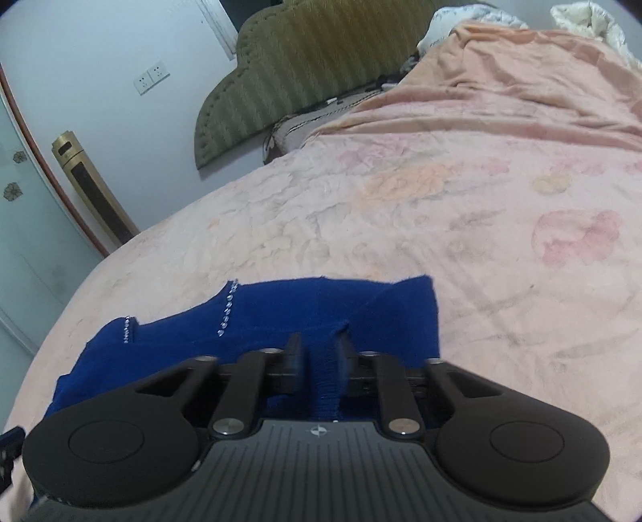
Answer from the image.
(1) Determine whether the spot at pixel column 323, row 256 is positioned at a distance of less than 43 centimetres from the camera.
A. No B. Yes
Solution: B. Yes
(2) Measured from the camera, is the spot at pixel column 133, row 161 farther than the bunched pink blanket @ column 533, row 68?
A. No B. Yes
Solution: B. Yes
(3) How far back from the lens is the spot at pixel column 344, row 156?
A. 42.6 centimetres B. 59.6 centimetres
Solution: A. 42.6 centimetres
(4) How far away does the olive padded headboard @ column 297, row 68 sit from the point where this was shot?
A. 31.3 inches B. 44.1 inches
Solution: B. 44.1 inches
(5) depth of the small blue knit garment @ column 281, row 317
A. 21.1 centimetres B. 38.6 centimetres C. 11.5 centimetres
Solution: A. 21.1 centimetres
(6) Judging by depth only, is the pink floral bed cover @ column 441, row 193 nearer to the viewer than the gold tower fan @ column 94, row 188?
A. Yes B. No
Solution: A. Yes
